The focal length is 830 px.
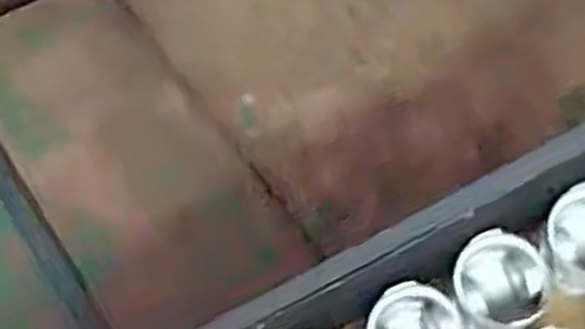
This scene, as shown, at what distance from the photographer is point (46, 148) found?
66.75 inches

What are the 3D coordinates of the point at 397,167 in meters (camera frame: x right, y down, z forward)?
(0.211, 0.006, 1.666)

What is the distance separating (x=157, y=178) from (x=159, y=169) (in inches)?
0.68

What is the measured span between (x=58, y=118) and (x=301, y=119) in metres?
0.497

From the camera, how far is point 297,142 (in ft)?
5.623

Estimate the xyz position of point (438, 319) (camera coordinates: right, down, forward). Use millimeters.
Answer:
(165, 174, 926)

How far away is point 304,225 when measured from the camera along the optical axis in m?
1.669

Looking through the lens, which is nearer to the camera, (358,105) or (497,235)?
(497,235)

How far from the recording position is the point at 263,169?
1.709 metres

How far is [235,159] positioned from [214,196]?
0.089 m

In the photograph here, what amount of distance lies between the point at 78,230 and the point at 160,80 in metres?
0.350

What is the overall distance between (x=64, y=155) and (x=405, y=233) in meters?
1.075

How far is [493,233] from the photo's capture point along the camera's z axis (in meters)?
0.927

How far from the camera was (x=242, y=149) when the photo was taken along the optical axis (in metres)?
1.719

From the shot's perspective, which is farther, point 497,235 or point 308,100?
point 308,100

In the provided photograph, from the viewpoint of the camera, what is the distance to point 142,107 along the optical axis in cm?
172.3

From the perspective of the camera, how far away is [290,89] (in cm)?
172.8

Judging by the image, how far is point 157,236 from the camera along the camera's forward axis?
66.05 inches

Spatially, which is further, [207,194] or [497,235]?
[207,194]

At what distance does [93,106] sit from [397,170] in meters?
0.637

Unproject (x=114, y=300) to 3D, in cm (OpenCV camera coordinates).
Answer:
(-34.7, 26.4, 161.3)
